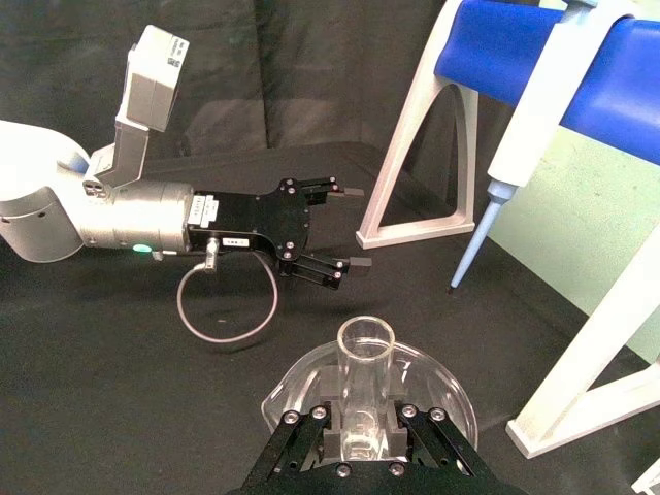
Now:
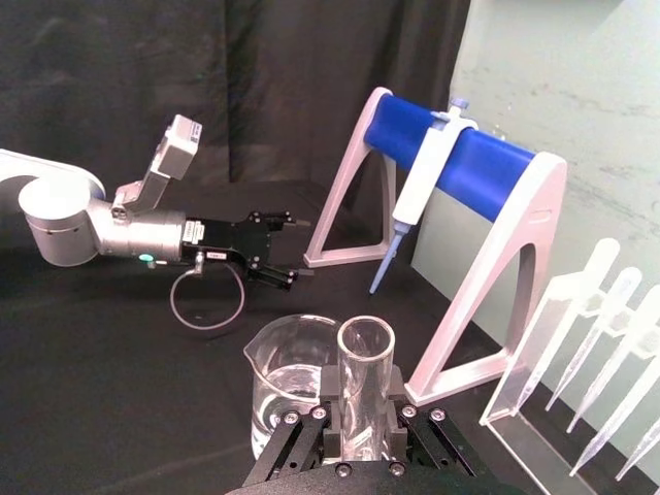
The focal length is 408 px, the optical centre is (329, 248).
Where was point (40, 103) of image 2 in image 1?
[41, 64]
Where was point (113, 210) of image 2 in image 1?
[86, 185]
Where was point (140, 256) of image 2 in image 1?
[134, 246]
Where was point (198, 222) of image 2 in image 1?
[210, 196]
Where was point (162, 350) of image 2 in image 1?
[172, 368]
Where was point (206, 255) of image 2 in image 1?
[222, 242]
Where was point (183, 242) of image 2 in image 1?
[188, 226]
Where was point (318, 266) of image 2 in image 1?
[375, 247]
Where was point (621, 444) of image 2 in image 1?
out of view
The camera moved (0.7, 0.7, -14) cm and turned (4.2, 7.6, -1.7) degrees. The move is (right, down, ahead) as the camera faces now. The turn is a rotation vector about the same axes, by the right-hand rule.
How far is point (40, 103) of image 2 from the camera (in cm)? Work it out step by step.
Same point in image 1: (41, 64)
Lens distortion: small
Corrected for the turn = (41, 64) rotated by (-4.2, -7.6, 1.7) degrees = (-31, 71)
Parallax in x = -31 - 40 = -71 px
Pixels from centre = -31 - 329 = -360 px
Depth = (focal length × move right - pixels from centre × move ahead) / parallax = (408 × 0.7 - (-360) × (-14)) / (-71) = (285.6 - 5040) / (-71) = -4754.4 / (-71) = 67.0 cm
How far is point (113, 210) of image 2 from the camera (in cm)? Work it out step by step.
Same point in image 1: (86, 185)
Lens distortion: small
Corrected for the turn = (86, 185) rotated by (-4.2, -7.6, 1.7) degrees = (11, 202)
Parallax in x = 11 - 113 = -102 px
Pixels from centre = 11 - 329 = -318 px
Depth = (focal length × move right - pixels from centre × move ahead) / parallax = (408 × 0.7 - (-318) × (-14)) / (-102) = (285.6 - 4452) / (-102) = -4166.4 / (-102) = 40.8 cm
